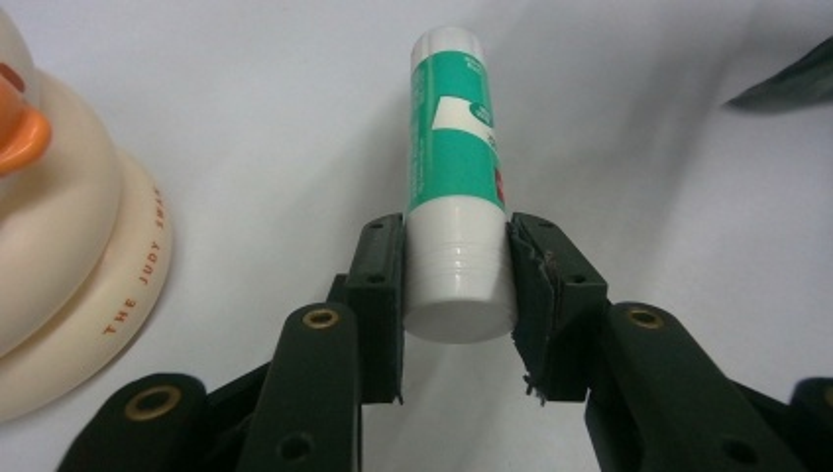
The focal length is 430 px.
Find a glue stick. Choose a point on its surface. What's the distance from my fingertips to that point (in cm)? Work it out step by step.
Where the fingertips would meet: at (452, 264), depth: about 11.4 cm
Glue stick: at (458, 266), depth: about 7.9 cm
Forward = object depth - fingertip depth = 7.9 - 11.4 = -3.5 cm
Right of the fingertips: about -0.2 cm
Down from the fingertips: about -0.2 cm
Straight-line distance = sqrt(forward^2 + right^2 + down^2) = sqrt((-3.5)^2 + (-0.2)^2 + (-0.2)^2) = 3.5 cm
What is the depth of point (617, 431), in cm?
6.1
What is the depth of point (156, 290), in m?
0.14
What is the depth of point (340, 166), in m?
0.18
